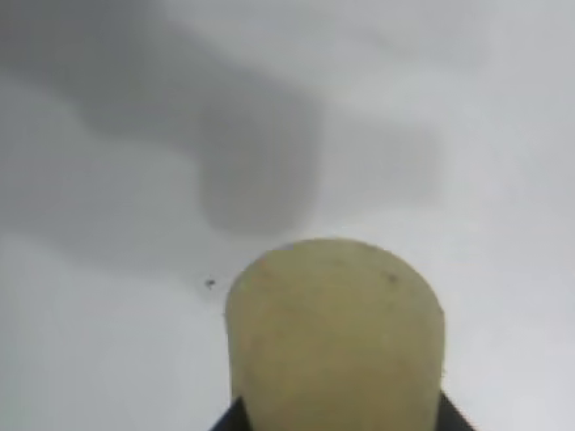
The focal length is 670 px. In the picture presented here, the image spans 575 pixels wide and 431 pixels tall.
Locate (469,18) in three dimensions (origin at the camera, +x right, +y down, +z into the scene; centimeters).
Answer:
(5.5, -5.9, 20.2)

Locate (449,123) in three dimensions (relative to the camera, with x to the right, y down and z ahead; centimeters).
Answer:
(5.0, -2.8, 20.5)

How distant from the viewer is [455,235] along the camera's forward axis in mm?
208

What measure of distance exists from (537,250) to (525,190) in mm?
19

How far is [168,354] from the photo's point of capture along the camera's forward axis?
0.709ft

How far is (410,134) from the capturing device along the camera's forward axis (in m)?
0.206

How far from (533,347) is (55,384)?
0.152 metres

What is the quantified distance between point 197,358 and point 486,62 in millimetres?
129

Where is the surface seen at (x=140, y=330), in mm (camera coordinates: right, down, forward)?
(-46, 37, 216)

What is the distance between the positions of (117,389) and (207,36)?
4.49 inches

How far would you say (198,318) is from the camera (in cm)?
21.4

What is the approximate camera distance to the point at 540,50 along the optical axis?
20.2 cm

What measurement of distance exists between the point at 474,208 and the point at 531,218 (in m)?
0.018

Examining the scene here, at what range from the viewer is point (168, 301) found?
21.5 centimetres

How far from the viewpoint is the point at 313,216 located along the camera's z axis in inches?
8.26

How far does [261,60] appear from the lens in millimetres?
207

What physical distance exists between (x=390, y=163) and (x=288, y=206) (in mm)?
35

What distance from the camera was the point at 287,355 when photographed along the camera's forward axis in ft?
0.337
